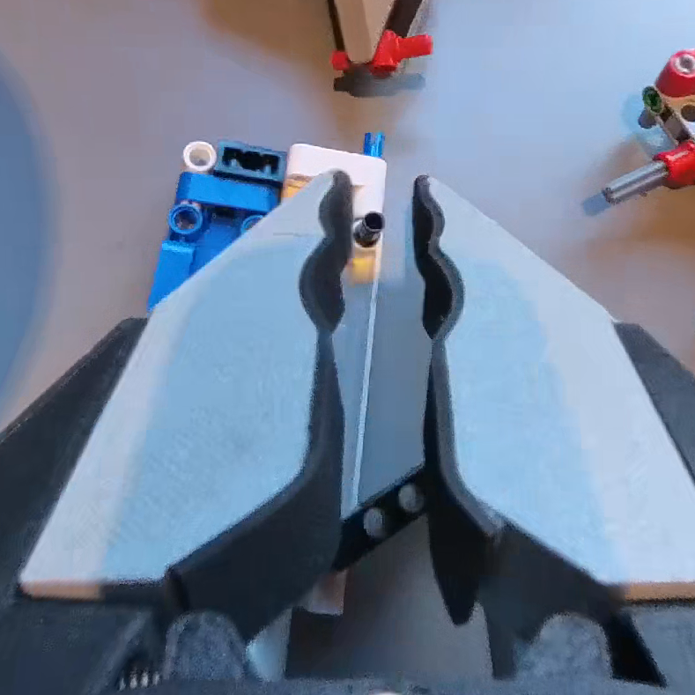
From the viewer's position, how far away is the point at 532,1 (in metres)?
0.183

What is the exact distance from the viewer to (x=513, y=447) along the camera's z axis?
0.079 meters

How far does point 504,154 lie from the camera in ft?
0.568

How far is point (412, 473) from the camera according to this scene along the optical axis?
5.93 inches

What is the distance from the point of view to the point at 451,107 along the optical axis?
0.177m

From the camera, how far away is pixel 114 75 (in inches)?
7.21

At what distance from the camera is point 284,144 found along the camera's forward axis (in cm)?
17.6
